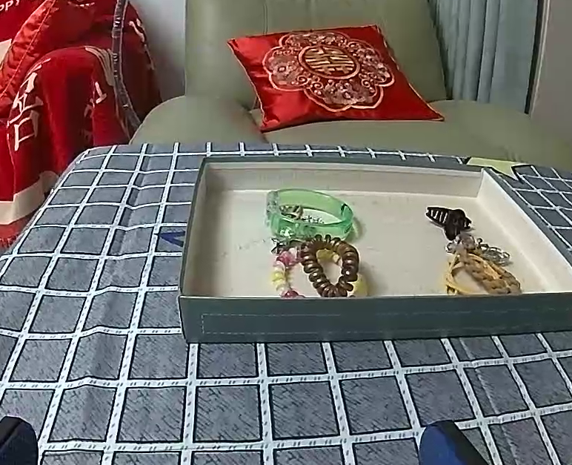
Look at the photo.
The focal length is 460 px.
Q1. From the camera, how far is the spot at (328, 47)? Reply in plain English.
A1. The spot at (328, 47) sits about 107.8 cm away.

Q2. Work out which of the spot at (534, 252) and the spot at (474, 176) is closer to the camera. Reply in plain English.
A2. The spot at (534, 252) is closer to the camera.

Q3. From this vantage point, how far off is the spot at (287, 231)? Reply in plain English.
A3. Somewhere near 34.8 cm.

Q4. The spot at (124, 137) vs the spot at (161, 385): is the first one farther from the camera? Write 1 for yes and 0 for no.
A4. 1

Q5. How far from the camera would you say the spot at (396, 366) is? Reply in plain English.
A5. I'd estimate 25.7 cm.

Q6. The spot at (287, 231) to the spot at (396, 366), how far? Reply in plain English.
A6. roughly 13.6 cm

